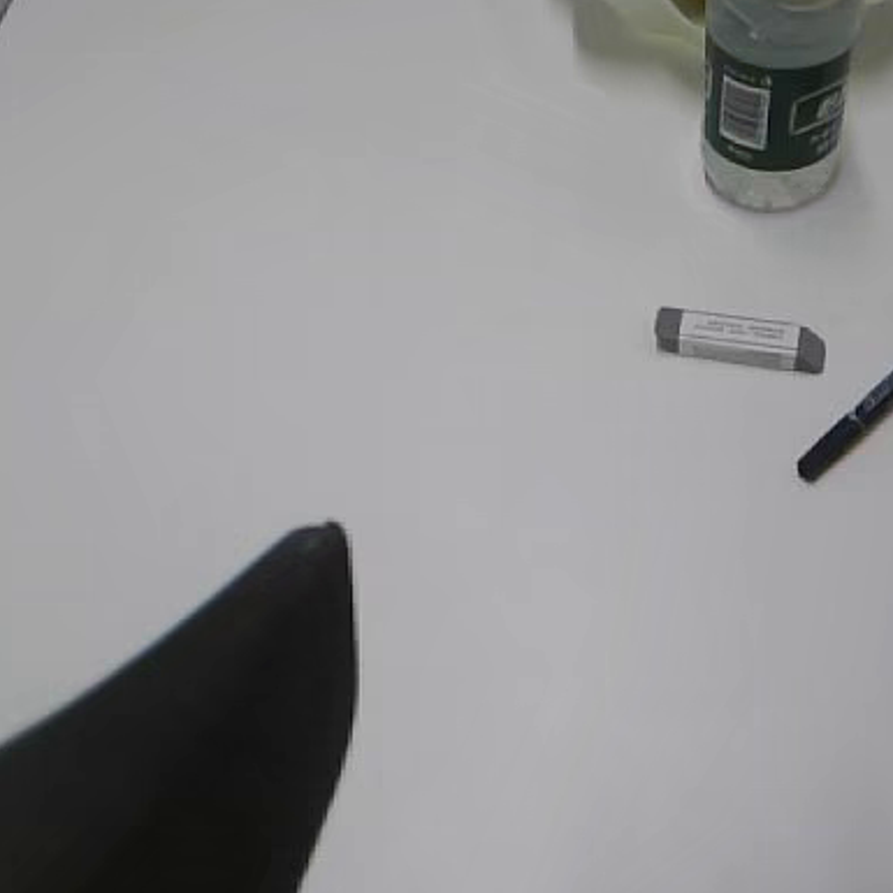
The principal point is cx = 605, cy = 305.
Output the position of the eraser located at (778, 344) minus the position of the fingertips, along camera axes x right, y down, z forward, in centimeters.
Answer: (6.2, -1.9, 31.1)
